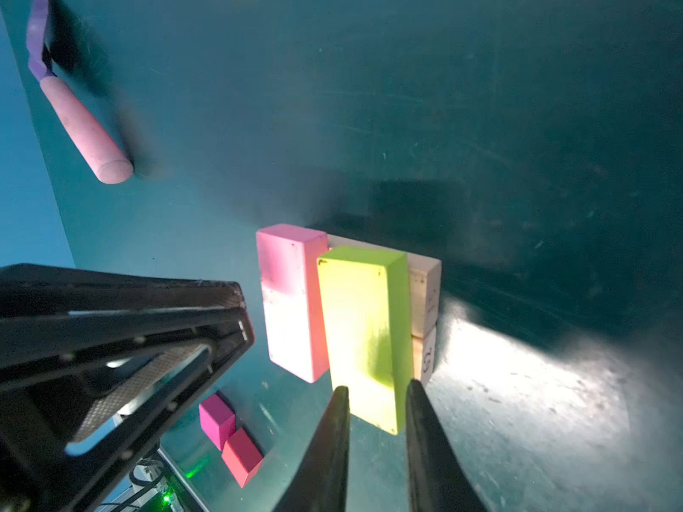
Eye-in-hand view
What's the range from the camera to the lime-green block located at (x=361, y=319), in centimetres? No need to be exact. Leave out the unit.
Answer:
10
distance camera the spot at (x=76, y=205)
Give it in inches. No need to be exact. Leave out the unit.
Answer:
17
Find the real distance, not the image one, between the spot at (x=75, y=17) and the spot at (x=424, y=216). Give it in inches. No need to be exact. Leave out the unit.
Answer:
14
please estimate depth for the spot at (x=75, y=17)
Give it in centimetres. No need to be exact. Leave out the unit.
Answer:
26
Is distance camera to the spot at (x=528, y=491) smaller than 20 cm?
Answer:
Yes.
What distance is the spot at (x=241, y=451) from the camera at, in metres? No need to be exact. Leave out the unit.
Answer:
0.25
